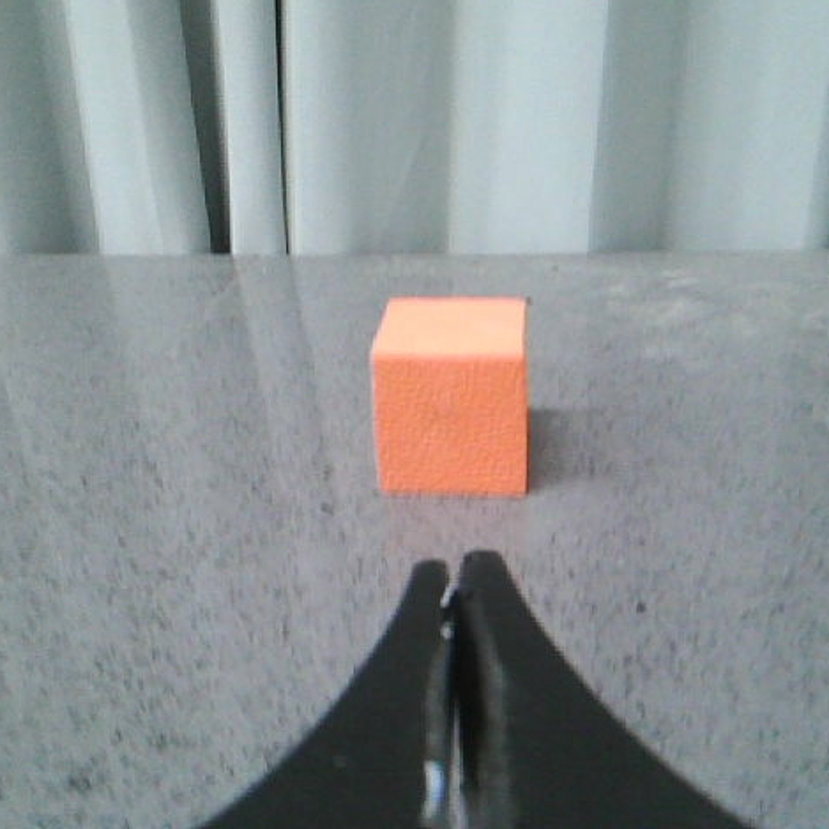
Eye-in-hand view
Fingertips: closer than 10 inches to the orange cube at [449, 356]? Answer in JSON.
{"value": true}

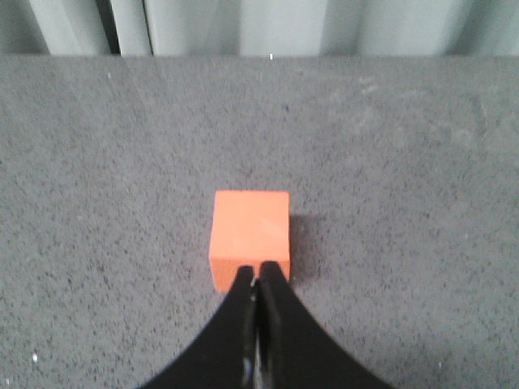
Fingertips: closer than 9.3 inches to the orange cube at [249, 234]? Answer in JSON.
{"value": true}

